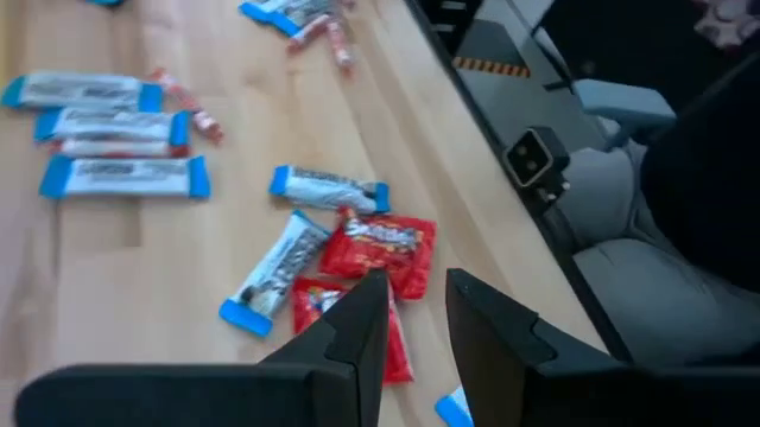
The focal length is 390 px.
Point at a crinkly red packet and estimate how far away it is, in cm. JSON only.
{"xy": [386, 242], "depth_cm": 28.5}
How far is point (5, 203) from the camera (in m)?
0.234
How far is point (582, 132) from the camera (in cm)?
204.9
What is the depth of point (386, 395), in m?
0.242
